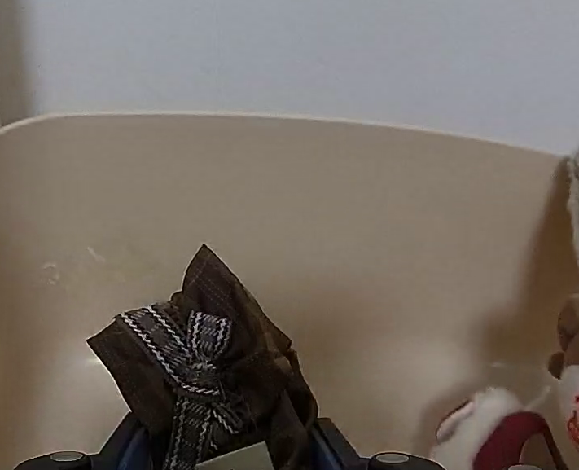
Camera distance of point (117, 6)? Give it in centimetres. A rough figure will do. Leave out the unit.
29
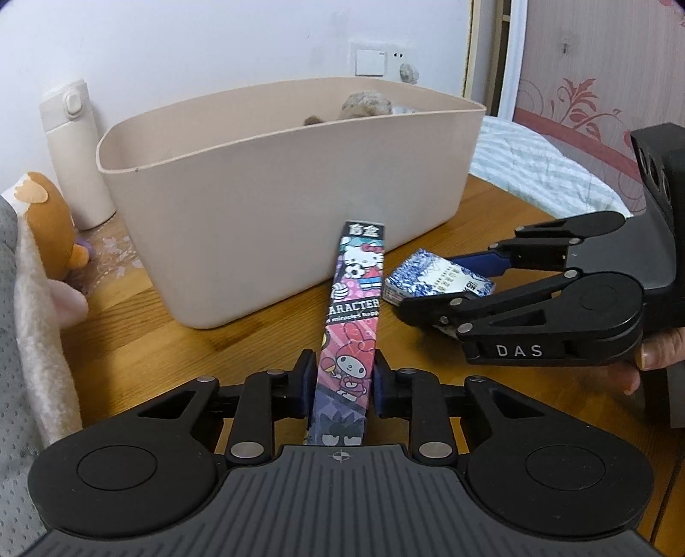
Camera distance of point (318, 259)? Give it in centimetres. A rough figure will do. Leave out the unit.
20
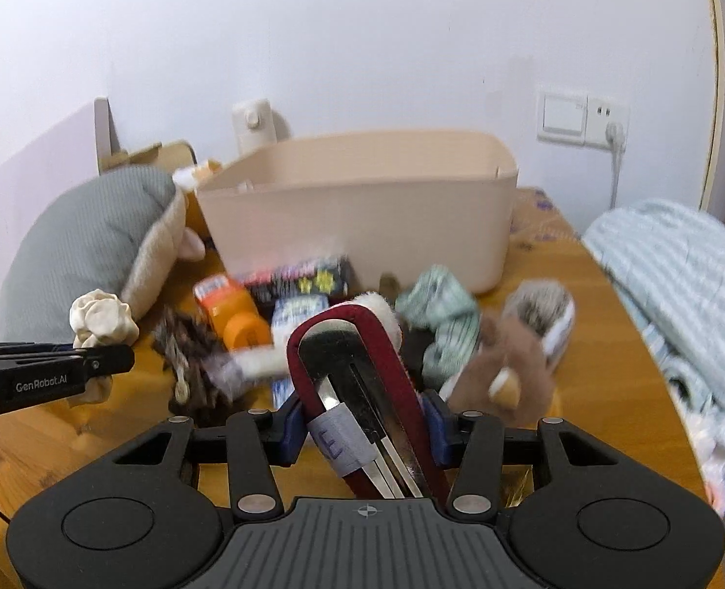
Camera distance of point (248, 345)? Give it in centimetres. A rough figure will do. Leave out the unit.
27
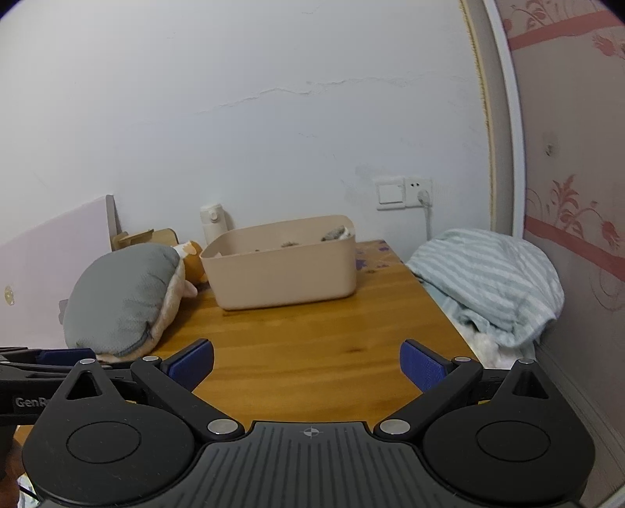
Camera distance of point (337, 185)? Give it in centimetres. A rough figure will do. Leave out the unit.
77
